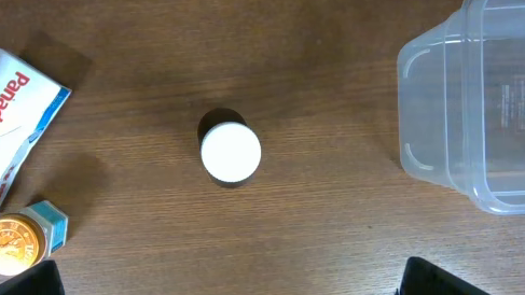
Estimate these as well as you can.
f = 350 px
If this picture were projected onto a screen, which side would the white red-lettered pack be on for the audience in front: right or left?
left
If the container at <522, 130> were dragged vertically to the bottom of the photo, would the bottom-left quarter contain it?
no
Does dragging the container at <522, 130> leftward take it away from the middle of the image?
no
